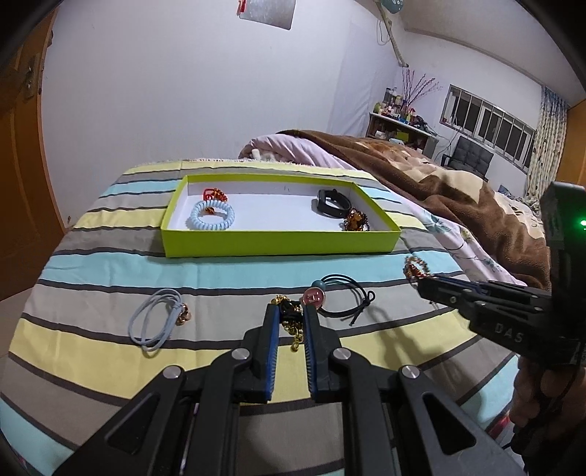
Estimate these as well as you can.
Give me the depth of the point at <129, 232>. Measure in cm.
22.6
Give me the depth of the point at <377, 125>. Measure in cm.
211.0
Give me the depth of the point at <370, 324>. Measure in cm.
18.8
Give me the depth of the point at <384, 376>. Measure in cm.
6.9
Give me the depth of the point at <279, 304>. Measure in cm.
13.6
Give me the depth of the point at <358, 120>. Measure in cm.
196.5
